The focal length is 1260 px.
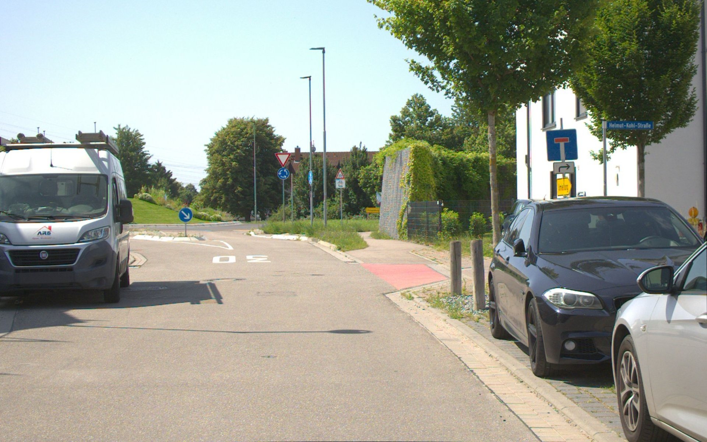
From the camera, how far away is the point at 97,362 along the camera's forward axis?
11.8m

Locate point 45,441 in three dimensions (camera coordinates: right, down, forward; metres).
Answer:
(-1.93, 1.41, 7.97)

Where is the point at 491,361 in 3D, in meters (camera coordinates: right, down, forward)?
(1.32, 1.35, 11.87)

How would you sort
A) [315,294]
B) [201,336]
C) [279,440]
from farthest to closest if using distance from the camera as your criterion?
[315,294]
[201,336]
[279,440]

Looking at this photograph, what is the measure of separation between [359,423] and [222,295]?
38.4ft

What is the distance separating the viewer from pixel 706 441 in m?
6.10

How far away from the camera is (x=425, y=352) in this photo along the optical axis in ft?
41.1

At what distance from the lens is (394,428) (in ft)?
27.6

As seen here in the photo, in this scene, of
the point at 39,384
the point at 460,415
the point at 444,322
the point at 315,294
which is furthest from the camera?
the point at 315,294

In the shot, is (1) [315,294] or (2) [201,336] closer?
(2) [201,336]

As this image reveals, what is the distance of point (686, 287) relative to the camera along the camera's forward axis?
680 centimetres

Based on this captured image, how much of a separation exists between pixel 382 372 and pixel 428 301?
7882 mm

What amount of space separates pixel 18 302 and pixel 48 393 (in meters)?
10.5

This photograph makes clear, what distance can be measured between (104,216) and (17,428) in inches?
419

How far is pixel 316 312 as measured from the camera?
56.5ft

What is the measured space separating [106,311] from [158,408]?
860 cm

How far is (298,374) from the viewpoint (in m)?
11.0

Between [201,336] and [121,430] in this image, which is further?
[201,336]

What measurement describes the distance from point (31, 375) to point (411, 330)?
5.27 m

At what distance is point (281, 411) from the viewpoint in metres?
9.08

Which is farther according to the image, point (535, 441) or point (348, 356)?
point (348, 356)

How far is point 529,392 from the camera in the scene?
32.9 ft

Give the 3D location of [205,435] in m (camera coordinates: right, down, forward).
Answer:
(-0.94, 1.40, 8.12)
